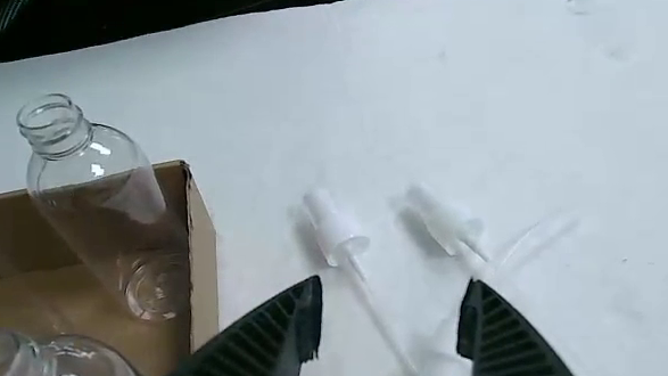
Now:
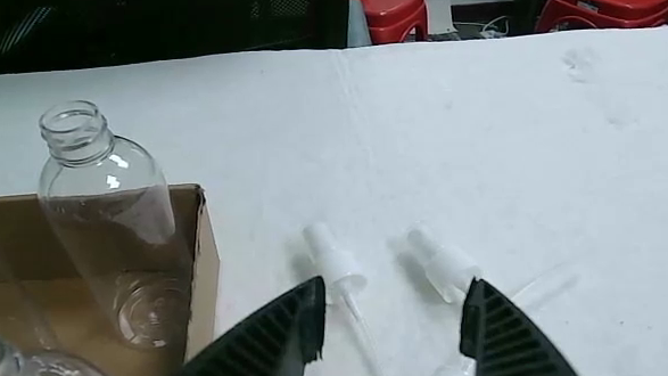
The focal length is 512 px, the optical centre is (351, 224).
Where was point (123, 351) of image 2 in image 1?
[135, 326]
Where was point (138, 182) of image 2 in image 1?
[122, 167]
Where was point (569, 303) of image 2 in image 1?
[570, 246]
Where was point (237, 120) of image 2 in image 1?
[228, 88]
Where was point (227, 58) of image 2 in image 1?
[213, 24]
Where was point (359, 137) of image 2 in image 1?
[352, 95]
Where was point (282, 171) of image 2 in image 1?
[277, 137]
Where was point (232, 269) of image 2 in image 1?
[234, 240]
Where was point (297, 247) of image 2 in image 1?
[299, 214]
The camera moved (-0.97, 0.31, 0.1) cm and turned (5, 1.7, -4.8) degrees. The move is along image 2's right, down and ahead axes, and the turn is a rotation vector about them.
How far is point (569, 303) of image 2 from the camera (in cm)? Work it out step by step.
In image 1: (570, 246)
Lens distortion: small
Without the rotation = (570, 246) rotated by (-5, -1.7, 4.8) degrees = (550, 308)
Disparity in x = 550 - 569 = -19 px
Pixels from centre = 550 - 351 = 199 px
Depth = (focal length * move right - pixels from centre * move ahead) / disparity = (512 * (-0.97) - 199 * 0.1) / (-19) = (-496.64 - 19.9) / (-19) = -516.54 / (-19) = 27.2 cm
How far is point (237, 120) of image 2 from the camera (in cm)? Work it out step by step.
In image 1: (228, 88)
Lens distortion: small
Without the rotation = (228, 88) rotated by (-5, -1.7, 4.8) degrees = (224, 124)
Disparity in x = 224 - 237 = -13 px
Pixels from centre = 224 - 351 = -127 px
Depth = (focal length * move right - pixels from centre * move ahead) / disparity = (512 * (-0.97) - (-127) * 0.1) / (-13) = (-496.64 - (-12.7)) / (-13) = -483.94 / (-13) = 37.2 cm
